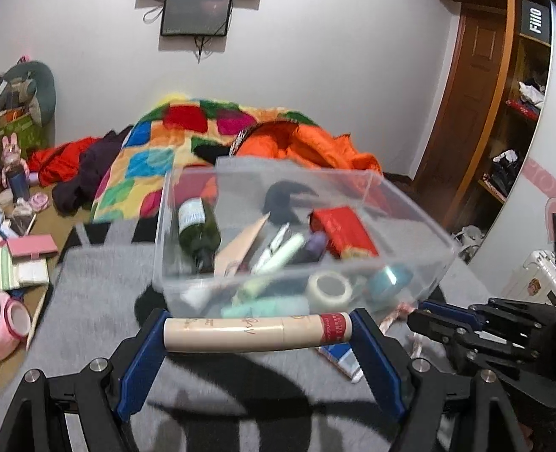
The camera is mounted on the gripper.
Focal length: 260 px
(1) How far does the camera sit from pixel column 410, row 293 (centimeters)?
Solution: Maybe 22.6 cm.
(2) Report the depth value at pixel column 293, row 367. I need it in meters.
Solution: It's roughly 0.170 m from the lens.
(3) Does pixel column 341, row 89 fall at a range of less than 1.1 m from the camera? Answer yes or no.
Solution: no
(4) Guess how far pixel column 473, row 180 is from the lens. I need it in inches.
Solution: It's 45.3 in away.
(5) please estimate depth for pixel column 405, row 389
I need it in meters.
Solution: Depth: 0.062 m.
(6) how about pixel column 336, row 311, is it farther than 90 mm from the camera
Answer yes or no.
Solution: yes
